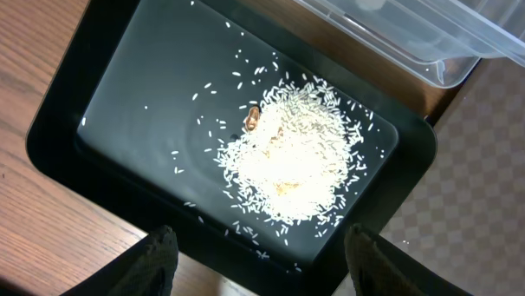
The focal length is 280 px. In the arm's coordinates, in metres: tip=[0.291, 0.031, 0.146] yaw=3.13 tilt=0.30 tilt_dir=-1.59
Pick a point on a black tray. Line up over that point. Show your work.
Black tray: at (106, 157)
Where the gripper would land: (257, 152)
Gap right in the picture ~ -0.136 m
Gap up in the picture ~ -0.008 m
Picture right, in the arm's axes = (cos(yaw), sin(yaw)) = (cos(3.13), sin(3.13)) = (-1.000, 0.012)
Picture up, in the arm's axes = (-sin(yaw), cos(yaw)) = (-0.012, -1.000)
Move = gap right * picture right + gap up * picture up = -0.136 * (-1.000, 0.012) + (-0.008) * (-0.012, -1.000) = (0.136, 0.006) m
New position = tip + move = (0.291, 0.031) + (0.136, 0.006) = (0.427, 0.037) m
Length of the move = sqrt(0.136**2 + 0.006**2) = 0.136 m
Lined up before moving (within 0.02 m)? 0.136 >= 0.02, so no
